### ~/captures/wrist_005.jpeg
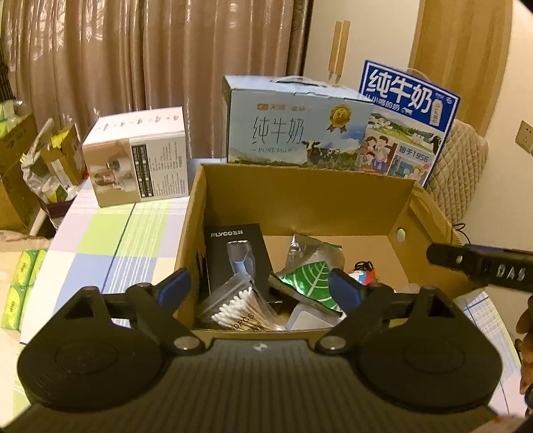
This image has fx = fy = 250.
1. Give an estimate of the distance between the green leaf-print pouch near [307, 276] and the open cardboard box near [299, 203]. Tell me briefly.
Just about 13.3 cm.
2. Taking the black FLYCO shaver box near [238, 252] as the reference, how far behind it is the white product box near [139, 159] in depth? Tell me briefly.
6.1 cm.
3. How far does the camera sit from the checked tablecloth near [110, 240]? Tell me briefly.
About 34.9 cm from the camera.
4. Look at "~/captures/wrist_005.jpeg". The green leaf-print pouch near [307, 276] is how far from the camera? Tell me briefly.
Somewhere near 24.7 cm.
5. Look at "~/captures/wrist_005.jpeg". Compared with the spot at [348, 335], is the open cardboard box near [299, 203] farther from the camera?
Yes
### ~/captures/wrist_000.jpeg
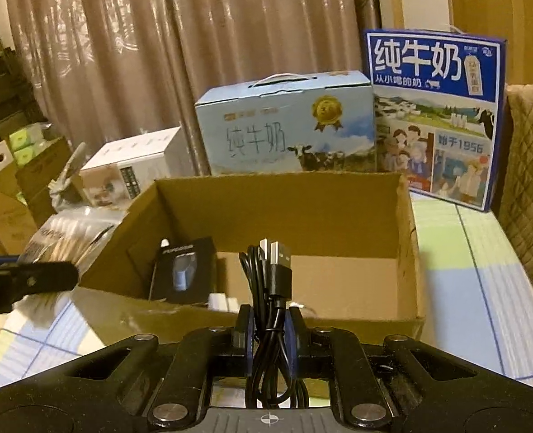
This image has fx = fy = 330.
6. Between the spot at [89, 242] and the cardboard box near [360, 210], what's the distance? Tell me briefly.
I get 30.8 cm.
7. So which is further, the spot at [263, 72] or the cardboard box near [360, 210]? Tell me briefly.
The more distant is the spot at [263, 72].
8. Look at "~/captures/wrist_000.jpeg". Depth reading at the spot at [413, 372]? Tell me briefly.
6.6 cm, roughly.
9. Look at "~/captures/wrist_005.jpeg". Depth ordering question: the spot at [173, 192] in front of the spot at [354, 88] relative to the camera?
Yes
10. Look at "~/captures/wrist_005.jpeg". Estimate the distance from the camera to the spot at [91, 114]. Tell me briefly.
That's 109.7 cm.
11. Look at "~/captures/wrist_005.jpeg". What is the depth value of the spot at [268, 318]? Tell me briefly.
Roughly 23.9 cm from the viewpoint.
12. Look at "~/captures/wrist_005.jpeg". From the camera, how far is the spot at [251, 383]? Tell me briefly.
Maybe 4.6 cm.
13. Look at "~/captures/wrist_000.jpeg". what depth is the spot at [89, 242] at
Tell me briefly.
Close to 18.8 cm.
